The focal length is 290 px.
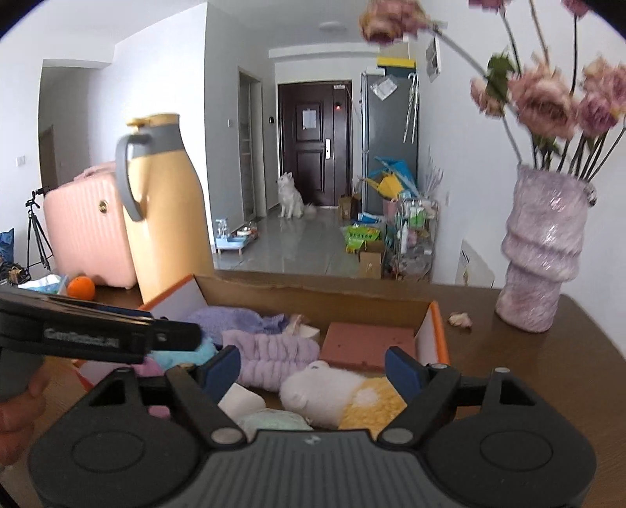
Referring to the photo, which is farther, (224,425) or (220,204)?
(220,204)

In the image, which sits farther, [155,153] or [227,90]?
[227,90]

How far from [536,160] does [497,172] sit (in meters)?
0.789

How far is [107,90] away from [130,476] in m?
3.922

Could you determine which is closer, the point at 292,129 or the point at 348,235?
the point at 348,235

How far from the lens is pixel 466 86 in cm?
107.0

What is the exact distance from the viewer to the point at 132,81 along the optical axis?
213.3 centimetres

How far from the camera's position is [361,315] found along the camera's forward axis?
34.0 centimetres

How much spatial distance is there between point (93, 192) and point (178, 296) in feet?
0.966

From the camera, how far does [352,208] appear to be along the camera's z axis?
3.860 meters

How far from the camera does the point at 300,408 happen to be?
0.223m

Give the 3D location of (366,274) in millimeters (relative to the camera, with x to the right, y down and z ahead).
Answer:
(384, -47, 2106)

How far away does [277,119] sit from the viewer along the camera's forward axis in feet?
13.769

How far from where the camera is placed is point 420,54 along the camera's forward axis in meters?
1.927

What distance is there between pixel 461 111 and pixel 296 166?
11.696 feet

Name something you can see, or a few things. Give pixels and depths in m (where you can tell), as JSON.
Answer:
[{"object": "pink suitcase", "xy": [88, 230], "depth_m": 0.440}, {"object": "tall yellow thermos", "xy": [164, 219], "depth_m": 0.373}, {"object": "lilac fluffy band", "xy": [274, 355]}, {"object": "pale green crumpled bag", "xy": [272, 421]}, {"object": "orange-edged cardboard box", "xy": [438, 332], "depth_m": 0.262}, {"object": "orange", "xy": [81, 288], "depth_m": 0.432}]

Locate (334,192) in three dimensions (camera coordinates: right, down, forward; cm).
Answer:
(33.1, -142.0, 454.4)

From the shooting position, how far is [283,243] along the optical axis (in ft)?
10.513
